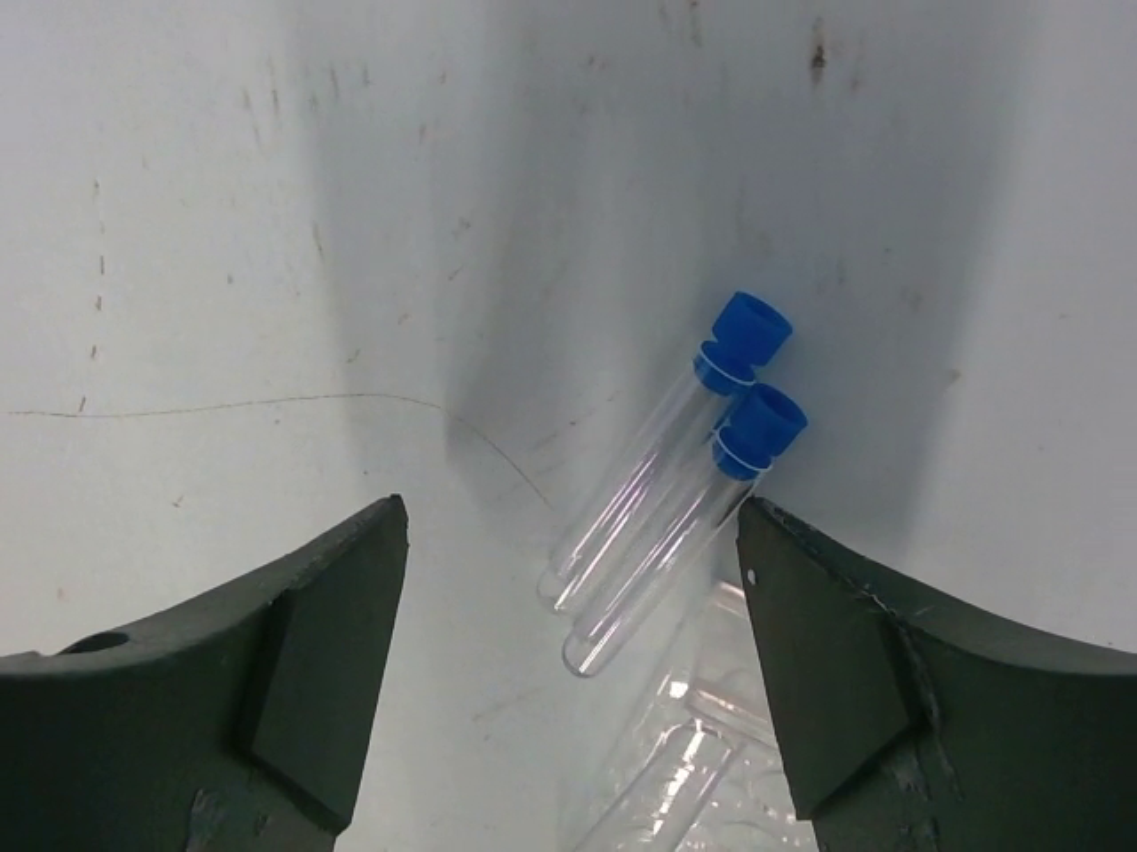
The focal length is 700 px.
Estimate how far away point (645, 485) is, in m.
0.154
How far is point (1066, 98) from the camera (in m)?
0.105
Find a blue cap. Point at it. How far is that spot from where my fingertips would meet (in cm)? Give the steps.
Where the fingertips would meet: pixel (571, 509), depth: about 14.9 cm
Blue cap: pixel (752, 329), depth: about 12.7 cm
Ahead = object depth - fingertip depth = 12.7 - 14.9 = -2.2 cm
Right of the fingertips: about 3.3 cm
Down from the fingertips: about -3.5 cm
Straight-line distance = sqrt(ahead^2 + right^2 + down^2) = sqrt((-2.2)^2 + 3.3^2 + (-3.5)^2) = 5.3 cm
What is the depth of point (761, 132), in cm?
11.9
